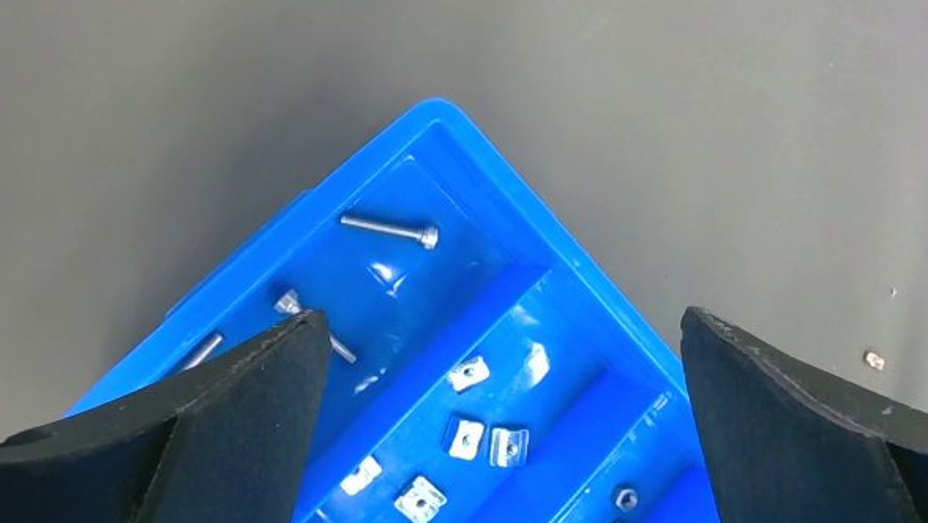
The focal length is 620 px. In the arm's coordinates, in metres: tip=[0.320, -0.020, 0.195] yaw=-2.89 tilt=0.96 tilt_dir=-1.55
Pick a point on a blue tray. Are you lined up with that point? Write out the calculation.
Blue tray: at (510, 297)
Where the gripper would land if it went straight down: (403, 299)
Gap right in the picture ≈ 0.043 m
Gap up in the picture ≈ 0.001 m
Picture right, in the arm's axes = (cos(yaw), sin(yaw)) = (cos(-2.89), sin(-2.89)) = (-0.969, -0.249)
Picture up, in the arm's axes = (-sin(yaw), cos(yaw)) = (0.249, -0.969)
Move = gap right * picture right + gap up * picture up = 0.043 * (-0.969, -0.249) + 0.001 * (0.249, -0.969) = (-0.041, -0.012) m
Target = tip + move = (0.320, -0.020) + (-0.041, -0.012) = (0.279, -0.032) m
Distance to move = sqrt((-0.041)^2 + (-0.012)^2) = 0.043 m
Lined up (within 0.02 m)? 0.043 >= 0.02, so no
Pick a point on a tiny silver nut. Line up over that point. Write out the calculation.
Tiny silver nut: at (625, 496)
Where the gripper would land if it went straight down: (403, 299)
Gap right in the picture ≈ 0.129 m
Gap up in the picture ≈ -0.115 m
Picture right, in the arm's axes = (cos(yaw), sin(yaw)) = (cos(-2.89), sin(-2.89)) = (-0.969, -0.249)
Picture up, in the arm's axes = (-sin(yaw), cos(yaw)) = (0.249, -0.969)
Move = gap right * picture right + gap up * picture up = 0.129 * (-0.969, -0.249) + (-0.115) * (0.249, -0.969) = (-0.154, 0.079) m
Target = tip + move = (0.320, -0.020) + (-0.154, 0.079) = (0.166, 0.059) m
Distance to move = sqrt((-0.154)^2 + 0.079^2) = 0.173 m
Lined up to begin with (within 0.02 m)? 0.173 >= 0.02, so no
